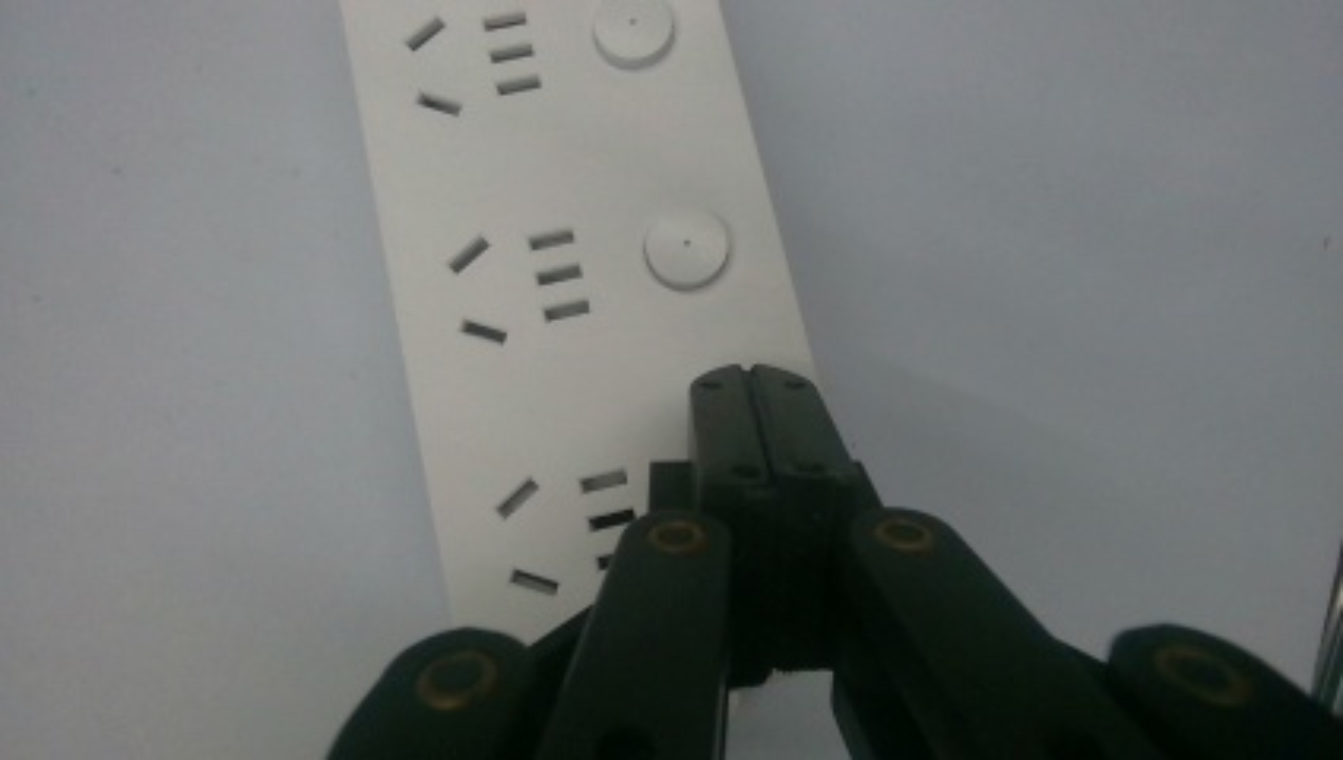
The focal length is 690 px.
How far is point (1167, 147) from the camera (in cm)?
15.8
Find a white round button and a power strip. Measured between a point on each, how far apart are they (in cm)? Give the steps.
White round button: pixel (688, 245), depth ≈ 11.7 cm
Power strip: pixel (584, 248), depth ≈ 11.7 cm
Offset in the image plane ≈ 1.8 cm
Depth offset = 11.7 - 11.7 = 0.0 cm
Straight-line distance = √(offset in the image plane² + depth offset²) = √(1.8² + 0.0²) = 1.8 cm
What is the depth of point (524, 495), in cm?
11.1
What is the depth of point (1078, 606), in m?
0.145
